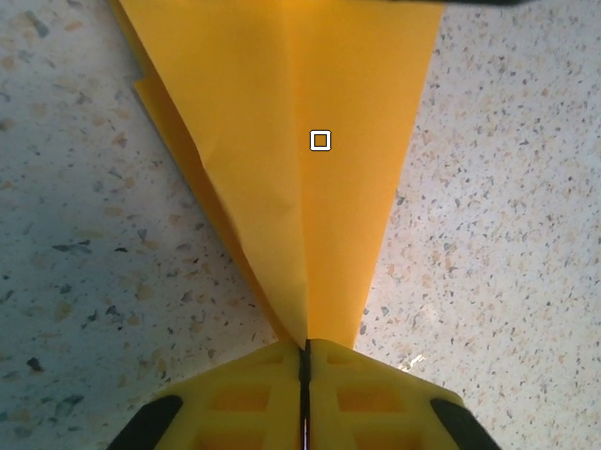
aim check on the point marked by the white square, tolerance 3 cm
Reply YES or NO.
NO
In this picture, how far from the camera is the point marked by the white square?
around 10.2 cm
